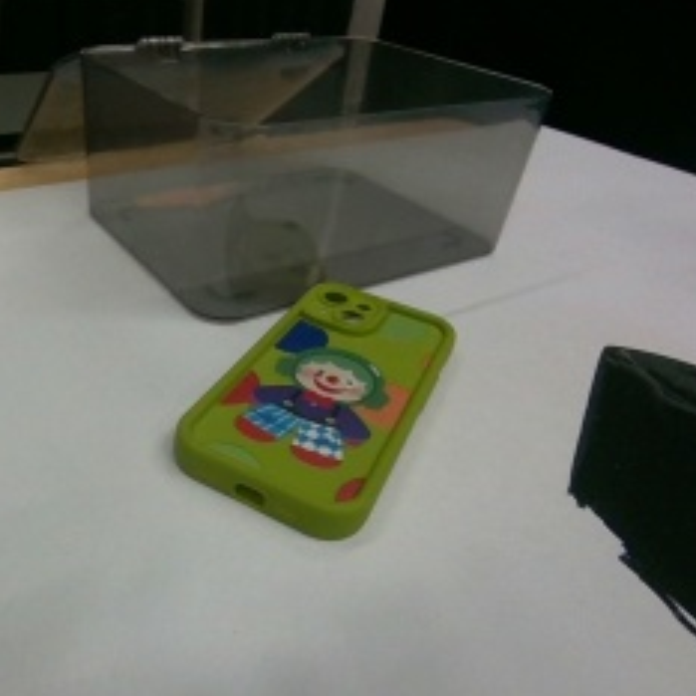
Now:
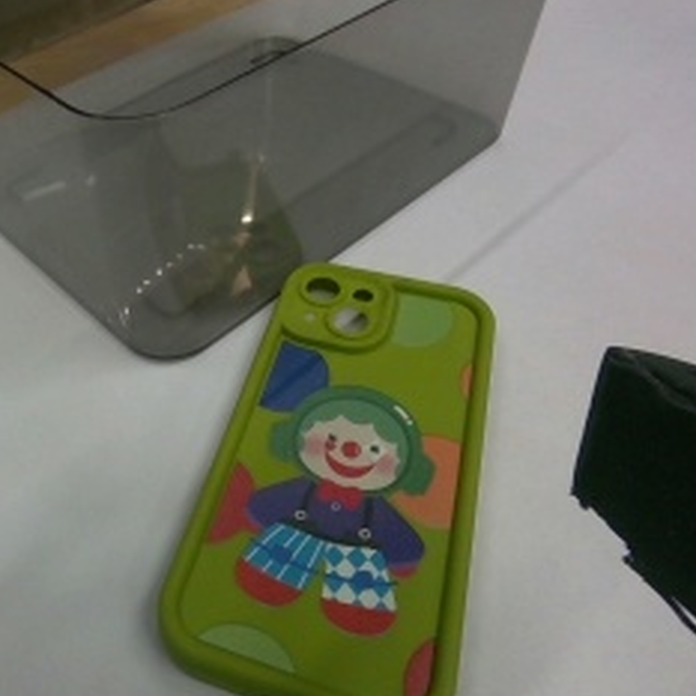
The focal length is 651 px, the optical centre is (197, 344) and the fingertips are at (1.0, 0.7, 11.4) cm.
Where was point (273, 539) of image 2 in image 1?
[266, 410]
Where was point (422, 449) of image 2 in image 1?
[383, 389]
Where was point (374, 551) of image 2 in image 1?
[335, 429]
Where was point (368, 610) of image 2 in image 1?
[322, 456]
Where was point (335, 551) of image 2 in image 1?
[308, 424]
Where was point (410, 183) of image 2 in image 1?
[416, 259]
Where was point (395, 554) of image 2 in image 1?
[349, 433]
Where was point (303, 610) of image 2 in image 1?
[277, 447]
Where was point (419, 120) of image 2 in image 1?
[435, 233]
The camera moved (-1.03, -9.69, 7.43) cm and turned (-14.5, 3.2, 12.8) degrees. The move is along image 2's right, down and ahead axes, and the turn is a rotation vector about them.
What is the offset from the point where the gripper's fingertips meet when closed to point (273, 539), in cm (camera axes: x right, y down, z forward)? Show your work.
Match in image 1: (266, 410)
Lens distortion: small
With the camera's turn undone = (266, 410) rotated by (14.5, -3.2, -12.8) degrees = (224, 233)
Parallax in y = 233 − 539 = -306 px
Pixels from centre = 233 − 344 = -111 px
Depth = (focal length × move down − pixels from centre × move ahead) ÷ parallax = (651 × (-9.69) − (-111) × 7.43) ÷ (-306) = (-6308.19 − (-824.73)) ÷ (-306) = -5483.46 ÷ (-306) = 17.9 cm
Right of the camera = (x − centre x) × depth ÷ focal length = (273 − 197) × 17.9 ÷ 651 = 2.1 cm
Down from the camera = (y − centre y) × depth ÷ focal length = (539 − 344) × 17.9 ÷ 651 = 5.4 cm
From the fingertips = (right, down, depth) − fingertips = (2.1, 5.4, 17.9) − (1.0, 0.7, 11.4) = (1.1, 4.7, 6.5) cm
Between the fingers? no
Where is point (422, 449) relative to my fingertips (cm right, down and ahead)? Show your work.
Match in image 1: (383, 389)
Lens distortion: small
With the camera's turn undone = (383, 389) rotated by (14.5, -3.2, -12.8) degrees = (335, 186)
Parallax in y = 186 − 449 = -263 px
Pixels from centre = 186 − 344 = -158 px
Depth = (focal length × move down − pixels from centre × move ahead) ÷ parallax = (651 × (-9.69) − (-158) × 7.43) ÷ (-263) = (-6308.19 − (-1173.94)) ÷ (-263) = -5134.25 ÷ (-263) = 19.5 cm
Right of the camera = (x − centre x) × depth ÷ focal length = (422 − 197) × 19.5 ÷ 651 = 6.7 cm
Down from the camera = (y − centre y) × depth ÷ focal length = (449 − 344) × 19.5 ÷ 651 = 3.1 cm
From the fingertips = (right, down, depth) − fingertips = (6.7, 3.1, 19.5) − (1.0, 0.7, 11.4) = (5.7, 2.4, 8.1) cm
Between the fingers? no
